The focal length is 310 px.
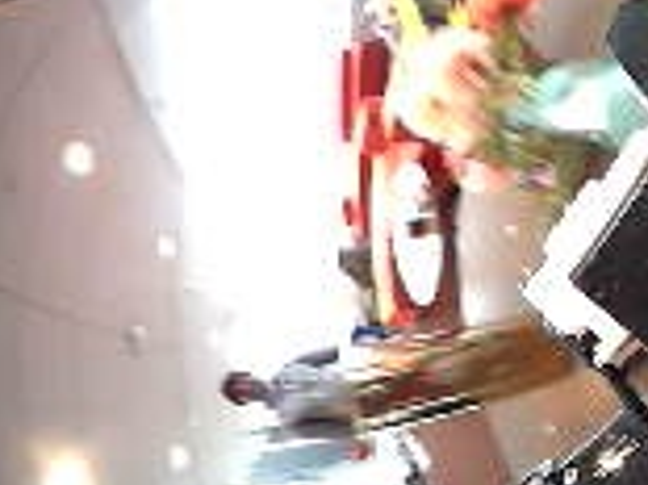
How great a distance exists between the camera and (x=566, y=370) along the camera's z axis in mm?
304

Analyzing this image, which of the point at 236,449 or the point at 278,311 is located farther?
the point at 278,311

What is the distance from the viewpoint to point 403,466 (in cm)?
430.7

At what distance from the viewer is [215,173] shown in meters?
4.861

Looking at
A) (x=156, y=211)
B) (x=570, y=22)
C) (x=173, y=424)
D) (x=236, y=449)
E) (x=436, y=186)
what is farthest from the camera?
(x=236, y=449)

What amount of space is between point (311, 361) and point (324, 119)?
13.812 feet

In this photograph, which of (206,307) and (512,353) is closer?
(512,353)

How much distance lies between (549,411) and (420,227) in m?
1.546

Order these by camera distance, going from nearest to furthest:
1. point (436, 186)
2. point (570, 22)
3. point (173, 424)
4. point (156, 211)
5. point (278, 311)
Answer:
1. point (570, 22)
2. point (436, 186)
3. point (173, 424)
4. point (156, 211)
5. point (278, 311)

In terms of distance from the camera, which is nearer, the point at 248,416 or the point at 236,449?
the point at 236,449

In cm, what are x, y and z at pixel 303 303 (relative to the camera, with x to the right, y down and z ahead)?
(-37.5, 99.9, 540.2)

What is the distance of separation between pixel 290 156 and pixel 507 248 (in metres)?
4.864

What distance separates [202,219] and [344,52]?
321.8 cm

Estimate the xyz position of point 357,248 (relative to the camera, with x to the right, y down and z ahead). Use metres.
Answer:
(0.529, 0.097, 5.195)

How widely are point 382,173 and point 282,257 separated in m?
2.667

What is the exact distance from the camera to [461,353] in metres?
0.311

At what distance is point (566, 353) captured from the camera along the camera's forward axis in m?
0.301

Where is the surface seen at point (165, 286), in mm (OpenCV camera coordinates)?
(-1892, 455, 3726)

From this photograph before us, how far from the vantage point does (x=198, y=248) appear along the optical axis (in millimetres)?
4661

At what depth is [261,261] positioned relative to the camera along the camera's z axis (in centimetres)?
518.2

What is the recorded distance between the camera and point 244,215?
16.561ft

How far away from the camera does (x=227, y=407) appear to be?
14.288ft

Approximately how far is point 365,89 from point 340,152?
45.45 inches
